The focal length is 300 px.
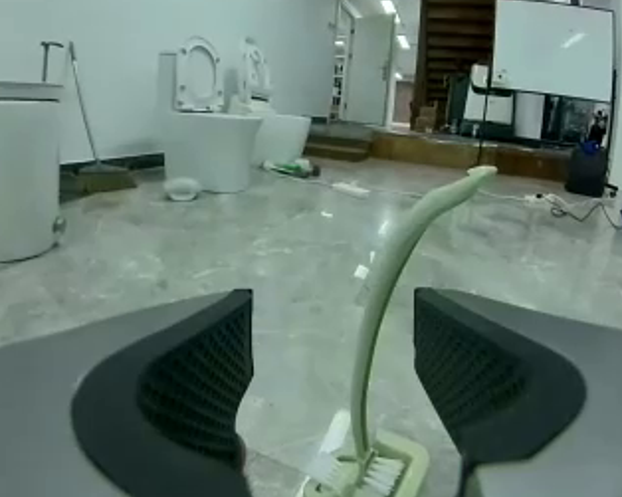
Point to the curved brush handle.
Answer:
(395, 266)

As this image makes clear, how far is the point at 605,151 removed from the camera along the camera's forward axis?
169.2 centimetres

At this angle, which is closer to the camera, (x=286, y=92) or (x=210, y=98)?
(x=210, y=98)

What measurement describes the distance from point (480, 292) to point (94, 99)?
77.29 inches

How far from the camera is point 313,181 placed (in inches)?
72.37

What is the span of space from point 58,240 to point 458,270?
1235 millimetres

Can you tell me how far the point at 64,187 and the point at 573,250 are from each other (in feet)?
7.297

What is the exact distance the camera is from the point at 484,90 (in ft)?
9.504

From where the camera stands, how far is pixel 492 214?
1387 mm

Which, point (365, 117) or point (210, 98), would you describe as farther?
point (365, 117)

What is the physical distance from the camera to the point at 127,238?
3.018ft

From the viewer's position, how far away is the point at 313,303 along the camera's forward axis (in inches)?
28.61

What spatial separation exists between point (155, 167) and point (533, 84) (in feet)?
10.095

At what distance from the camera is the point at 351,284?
0.811 metres

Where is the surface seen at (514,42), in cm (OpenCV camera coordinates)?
(176.5, -165.2, 180.7)

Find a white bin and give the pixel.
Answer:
(4,169)

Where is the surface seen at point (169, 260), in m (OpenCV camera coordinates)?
(-0.400, 0.047, 0.838)

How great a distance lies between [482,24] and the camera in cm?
298.3

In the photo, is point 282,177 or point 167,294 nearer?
point 167,294
